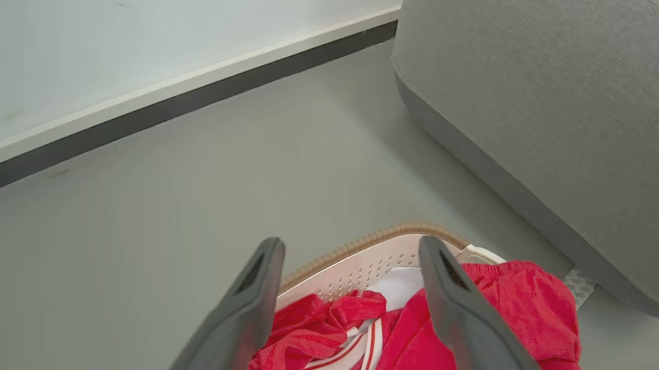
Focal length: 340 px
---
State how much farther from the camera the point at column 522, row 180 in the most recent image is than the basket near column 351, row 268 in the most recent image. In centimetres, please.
8.5cm

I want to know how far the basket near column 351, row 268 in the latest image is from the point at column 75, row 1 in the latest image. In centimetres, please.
48.7cm

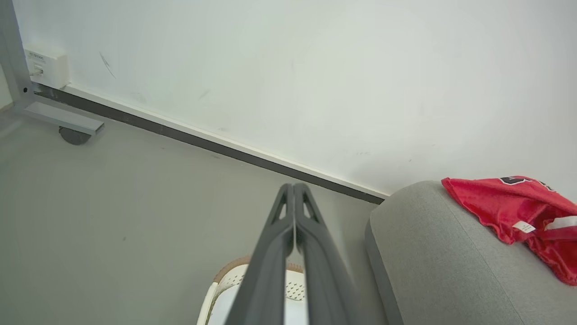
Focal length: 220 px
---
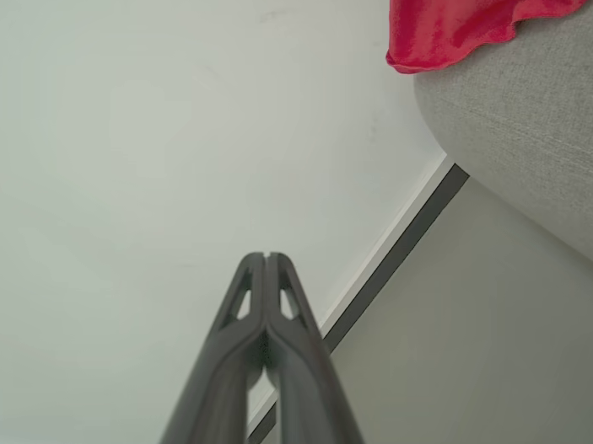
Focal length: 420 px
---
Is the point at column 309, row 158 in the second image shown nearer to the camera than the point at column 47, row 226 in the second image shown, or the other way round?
the point at column 47, row 226 in the second image shown

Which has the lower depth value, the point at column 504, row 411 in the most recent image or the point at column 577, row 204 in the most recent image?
the point at column 577, row 204 in the most recent image

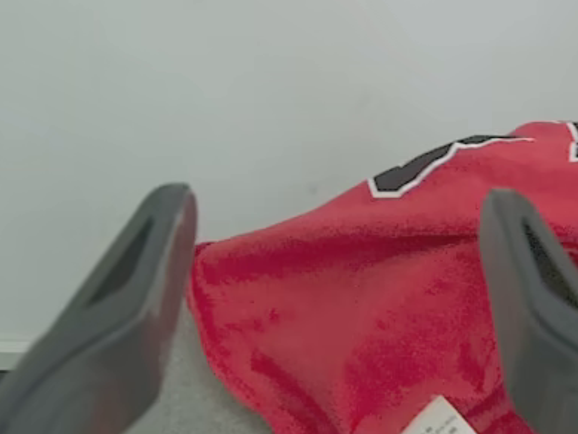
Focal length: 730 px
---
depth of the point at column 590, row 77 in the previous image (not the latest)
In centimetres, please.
21.3cm

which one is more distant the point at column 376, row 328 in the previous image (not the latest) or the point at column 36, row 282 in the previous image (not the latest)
the point at column 376, row 328 in the previous image (not the latest)

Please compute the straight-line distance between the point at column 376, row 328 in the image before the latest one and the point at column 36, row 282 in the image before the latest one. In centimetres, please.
63.1cm

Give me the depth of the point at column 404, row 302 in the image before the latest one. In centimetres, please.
76.7cm

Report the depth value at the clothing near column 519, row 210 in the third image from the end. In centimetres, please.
46.4cm

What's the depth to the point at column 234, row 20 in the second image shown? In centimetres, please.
52.8cm

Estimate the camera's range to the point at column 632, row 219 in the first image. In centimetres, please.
32.1cm

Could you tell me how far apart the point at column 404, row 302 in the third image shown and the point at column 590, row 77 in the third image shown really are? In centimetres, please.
59.8cm

